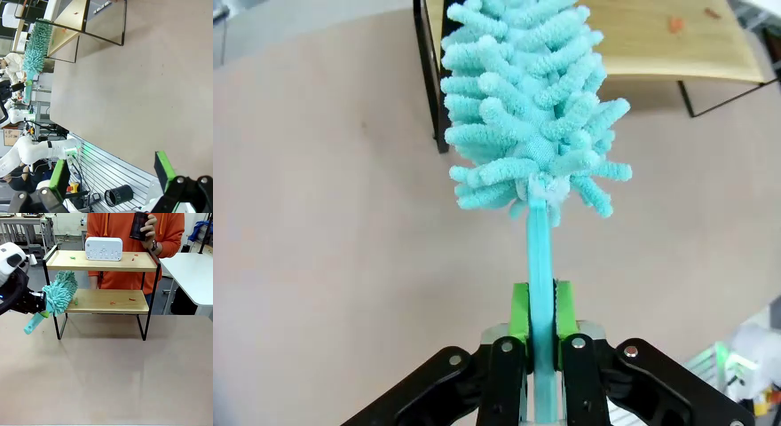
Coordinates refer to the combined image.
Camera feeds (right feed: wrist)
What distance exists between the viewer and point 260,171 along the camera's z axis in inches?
12.76

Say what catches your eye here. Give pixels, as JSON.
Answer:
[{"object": "teal duster", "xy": [528, 98]}]

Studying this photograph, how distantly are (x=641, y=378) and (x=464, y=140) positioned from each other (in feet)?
0.360

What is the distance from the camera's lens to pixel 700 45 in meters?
0.258

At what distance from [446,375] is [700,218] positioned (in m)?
0.473

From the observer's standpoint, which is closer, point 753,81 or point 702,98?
point 753,81

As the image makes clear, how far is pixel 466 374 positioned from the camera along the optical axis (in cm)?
10.1

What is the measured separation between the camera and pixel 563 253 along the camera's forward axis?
38.7cm

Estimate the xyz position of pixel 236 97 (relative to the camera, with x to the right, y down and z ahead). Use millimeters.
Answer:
(-363, -167, 316)

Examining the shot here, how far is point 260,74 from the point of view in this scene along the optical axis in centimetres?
32.4

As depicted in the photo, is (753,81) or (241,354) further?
(241,354)

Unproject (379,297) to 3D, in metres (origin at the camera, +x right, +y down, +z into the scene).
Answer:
(-0.137, 0.092, 0.346)

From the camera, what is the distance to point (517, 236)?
378 mm

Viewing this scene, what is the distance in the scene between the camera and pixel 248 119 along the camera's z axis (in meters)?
0.320

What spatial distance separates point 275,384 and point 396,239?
10.63 inches

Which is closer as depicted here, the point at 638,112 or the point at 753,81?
the point at 753,81

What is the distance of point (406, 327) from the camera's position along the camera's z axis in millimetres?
350

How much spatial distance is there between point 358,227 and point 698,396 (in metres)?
0.354
